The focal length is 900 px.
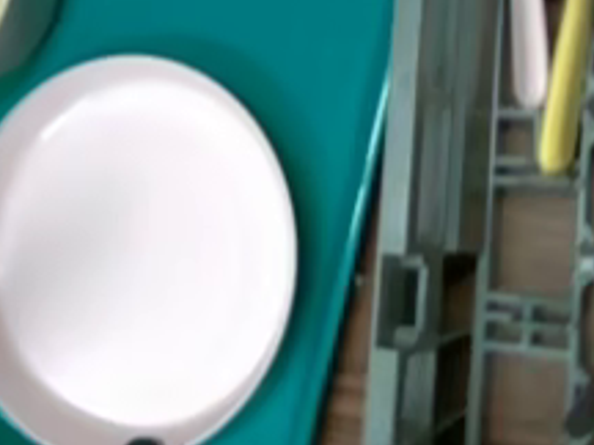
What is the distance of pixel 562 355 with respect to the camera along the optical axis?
33.9 cm

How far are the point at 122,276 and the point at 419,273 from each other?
186 millimetres

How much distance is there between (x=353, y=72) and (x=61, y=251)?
173 mm

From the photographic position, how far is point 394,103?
27.7cm

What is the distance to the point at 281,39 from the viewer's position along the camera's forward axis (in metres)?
0.401

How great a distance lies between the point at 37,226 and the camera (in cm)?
45.2

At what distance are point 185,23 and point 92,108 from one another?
2.46 inches

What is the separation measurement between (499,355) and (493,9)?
134mm

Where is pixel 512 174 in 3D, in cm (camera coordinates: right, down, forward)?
(8.3, -1.9, 34.7)

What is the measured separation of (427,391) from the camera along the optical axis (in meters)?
0.304

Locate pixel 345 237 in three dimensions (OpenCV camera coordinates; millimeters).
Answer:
(20, 6, 384)

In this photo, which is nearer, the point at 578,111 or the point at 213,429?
the point at 578,111

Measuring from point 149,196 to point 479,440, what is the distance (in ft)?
0.608

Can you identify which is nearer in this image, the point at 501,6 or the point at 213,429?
the point at 501,6

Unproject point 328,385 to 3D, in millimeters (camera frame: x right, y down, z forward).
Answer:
(13, 69, 386)

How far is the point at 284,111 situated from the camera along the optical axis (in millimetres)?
401

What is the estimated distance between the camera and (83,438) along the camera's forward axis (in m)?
0.431

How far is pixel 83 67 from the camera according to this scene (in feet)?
1.375

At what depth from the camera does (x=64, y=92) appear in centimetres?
43.0

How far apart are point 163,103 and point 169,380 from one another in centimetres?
13.0
